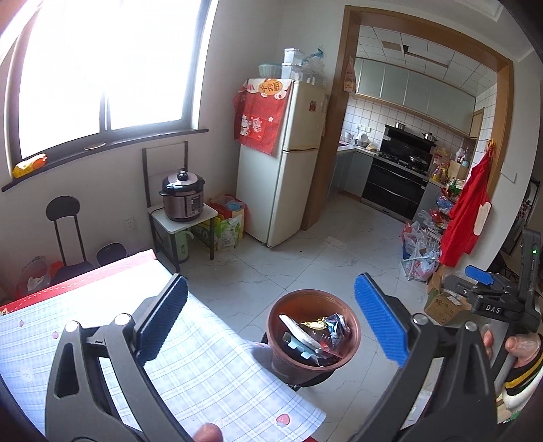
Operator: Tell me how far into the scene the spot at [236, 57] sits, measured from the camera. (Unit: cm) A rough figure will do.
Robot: 132 cm.
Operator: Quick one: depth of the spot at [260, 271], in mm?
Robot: 1589 mm.
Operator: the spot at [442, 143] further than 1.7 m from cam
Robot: Yes.
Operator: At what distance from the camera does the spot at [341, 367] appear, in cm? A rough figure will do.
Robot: 96 cm.
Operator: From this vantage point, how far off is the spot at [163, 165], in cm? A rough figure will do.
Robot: 132 cm.
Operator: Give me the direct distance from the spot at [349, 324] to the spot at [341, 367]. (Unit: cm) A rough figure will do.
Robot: 75 cm.
